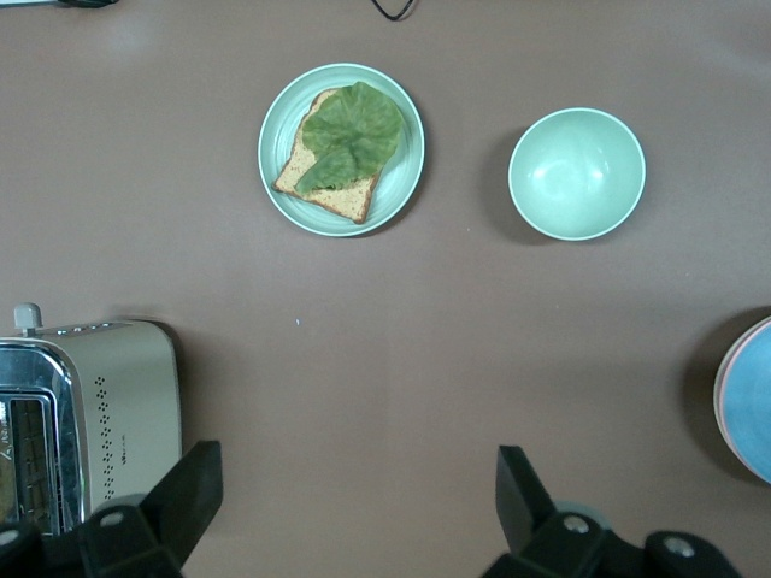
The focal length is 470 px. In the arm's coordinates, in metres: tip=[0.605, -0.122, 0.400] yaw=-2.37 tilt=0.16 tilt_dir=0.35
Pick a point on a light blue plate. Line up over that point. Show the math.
Light blue plate: at (400, 177)
Where the gripper would land: (430, 337)
Offset right in the image ≈ -0.032 m
Offset up in the image ≈ 0.190 m
Image right, in the arm's axes = (cos(yaw), sin(yaw)) = (cos(-2.37), sin(-2.37)) = (-0.717, -0.697)
Image up, in the arm's axes = (-sin(yaw), cos(yaw)) = (0.697, -0.717)
Move = offset right * image right + offset up * image up = -0.032 * (-0.717, -0.697) + 0.190 * (0.697, -0.717) = (0.155, -0.114) m
New position = tip + move = (0.605, -0.122) + (0.155, -0.114) = (0.760, -0.236) m
Length of the move = sqrt(0.155^2 + (-0.114)^2) = 0.192 m
Lined up already (within 0.02 m)? 0.192 >= 0.02, so no
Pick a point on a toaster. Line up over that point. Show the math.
Toaster: at (89, 390)
Where the gripper would land: (430, 337)
Offset right in the image ≈ -0.328 m
Offset up in the image ≈ -0.036 m
Image right, in the arm's axes = (cos(yaw), sin(yaw)) = (cos(-2.37), sin(-2.37)) = (-0.717, -0.697)
Image up, in the arm's axes = (-sin(yaw), cos(yaw)) = (0.697, -0.717)
Move = offset right * image right + offset up * image up = -0.328 * (-0.717, -0.697) + (-0.036) * (0.697, -0.717) = (0.210, 0.254) m
New position = tip + move = (0.605, -0.122) + (0.210, 0.254) = (0.815, 0.132) m
Length of the move = sqrt(0.210^2 + 0.254^2) = 0.330 m
Lined up already (within 0.02 m)? 0.330 >= 0.02, so no
